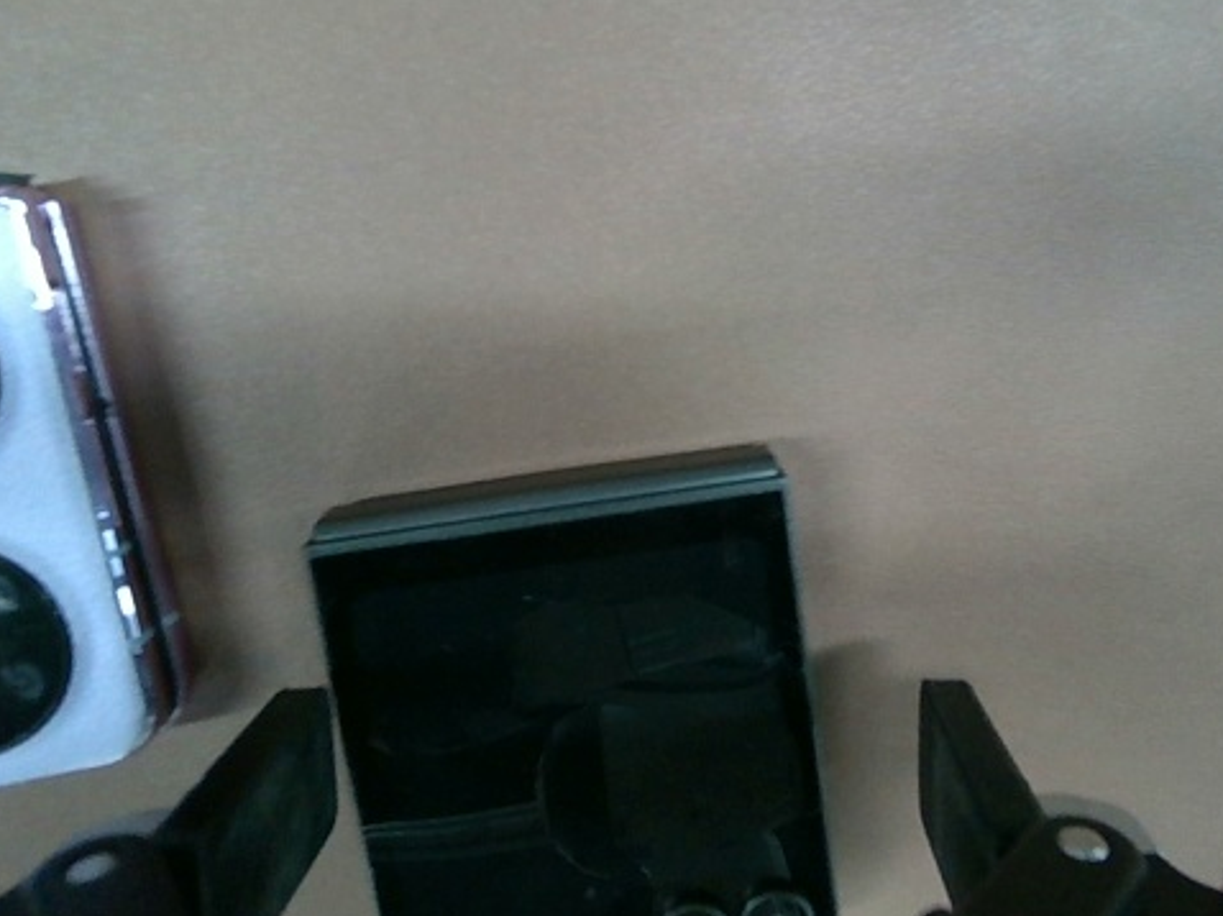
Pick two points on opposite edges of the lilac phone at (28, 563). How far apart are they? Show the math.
Actual size: about 8.7 cm
Opposite edges: (28, 182), (28, 779)
Size in pixels = 779 - 182 = 597 px
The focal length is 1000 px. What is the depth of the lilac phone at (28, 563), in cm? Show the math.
Distance = focal length * actual size / size in pixels = 1000 * 8.7 / 597 = 14.6 cm
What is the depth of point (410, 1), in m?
0.150
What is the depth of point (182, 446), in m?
0.156
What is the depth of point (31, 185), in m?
0.148
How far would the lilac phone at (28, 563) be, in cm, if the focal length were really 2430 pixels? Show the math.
Distance = focal length * actual size / size in pixels = 2430 * 8.7 / 597 = 35.4 cm
